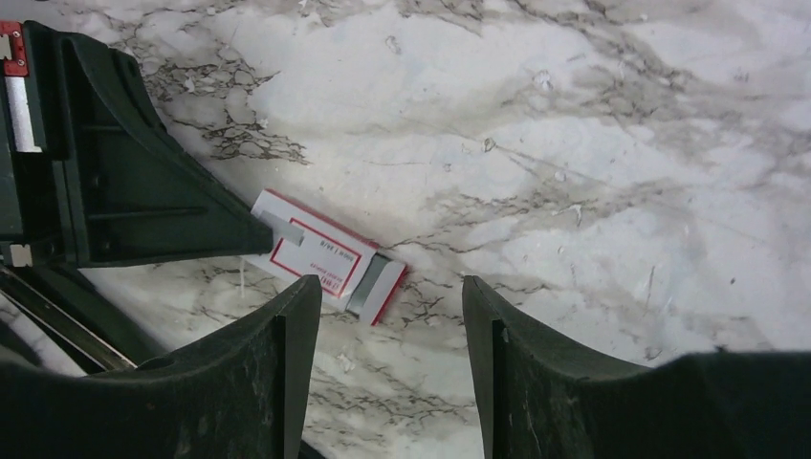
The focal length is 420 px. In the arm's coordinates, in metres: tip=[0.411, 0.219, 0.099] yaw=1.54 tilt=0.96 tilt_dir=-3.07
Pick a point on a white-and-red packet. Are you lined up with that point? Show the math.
White-and-red packet: at (319, 249)
Going straight down, the gripper lands at: (420, 277)
Error right in the picture: about -0.052 m
Error up in the picture: about 0.015 m
Picture right, in the arm's axes = (cos(yaw), sin(yaw)) = (cos(1.54), sin(1.54)) = (0.031, 1.000)
Picture up, in the arm's axes = (-sin(yaw), cos(yaw)) = (-1.000, 0.031)
Move = error right * picture right + error up * picture up = -0.052 * (0.031, 1.000) + 0.015 * (-1.000, 0.031) = (-0.017, -0.052) m
Target = tip + move = (0.411, 0.219) + (-0.017, -0.052) = (0.394, 0.167) m
Length of the move = sqrt((-0.017)^2 + (-0.052)^2) = 0.055 m
Lined up (within 0.02 m)? 0.055 >= 0.02, so no
